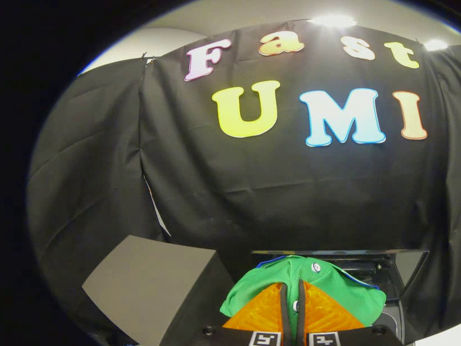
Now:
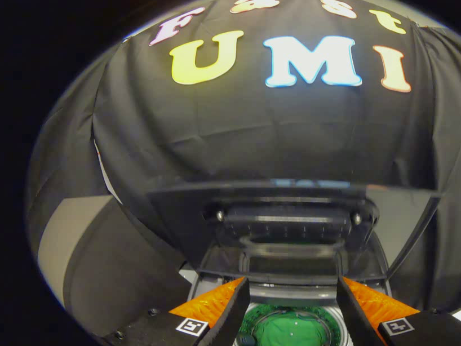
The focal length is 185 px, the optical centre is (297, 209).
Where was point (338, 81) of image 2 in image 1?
[366, 140]
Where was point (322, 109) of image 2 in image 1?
[353, 166]
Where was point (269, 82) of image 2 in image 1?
[308, 142]
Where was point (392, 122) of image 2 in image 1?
[411, 171]
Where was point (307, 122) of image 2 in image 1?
[342, 178]
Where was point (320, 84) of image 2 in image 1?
[351, 143]
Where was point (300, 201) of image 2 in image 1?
[349, 259]
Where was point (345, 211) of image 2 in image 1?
[371, 263]
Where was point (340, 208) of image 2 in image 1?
[368, 262]
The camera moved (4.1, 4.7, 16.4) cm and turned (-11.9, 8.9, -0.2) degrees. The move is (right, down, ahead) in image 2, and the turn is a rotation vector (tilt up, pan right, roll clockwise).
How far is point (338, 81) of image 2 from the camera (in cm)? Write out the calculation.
In image 1: (366, 140)
Lens distortion: too large to triangulate
Depth ≈ 51.1 cm
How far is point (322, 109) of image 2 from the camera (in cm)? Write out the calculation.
In image 1: (353, 166)
Lens distortion: too large to triangulate
Depth ≈ 58.8 cm
